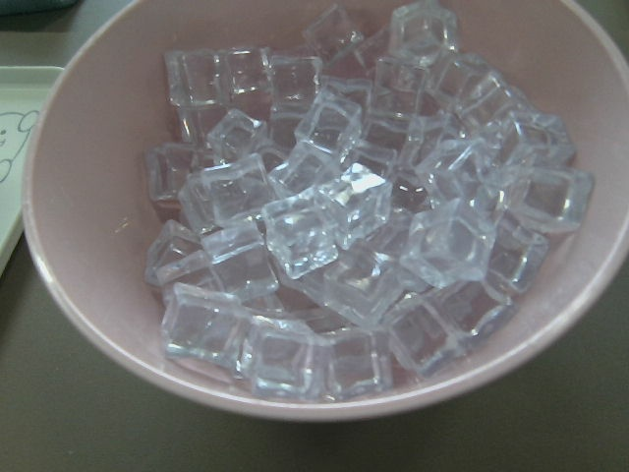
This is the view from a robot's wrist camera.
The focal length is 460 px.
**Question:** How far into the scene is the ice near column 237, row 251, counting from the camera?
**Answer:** 175 mm

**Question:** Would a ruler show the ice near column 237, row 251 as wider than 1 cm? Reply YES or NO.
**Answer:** YES

